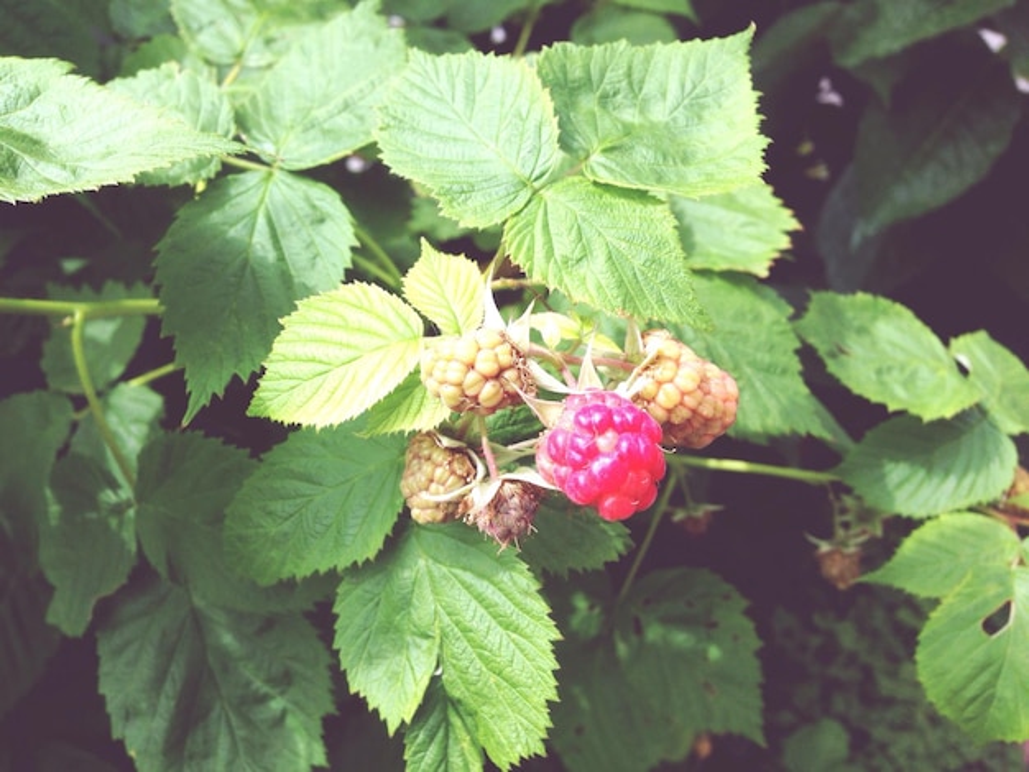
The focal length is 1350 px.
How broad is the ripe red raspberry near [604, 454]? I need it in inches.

0.7 inches

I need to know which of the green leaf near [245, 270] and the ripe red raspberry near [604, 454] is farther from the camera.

the green leaf

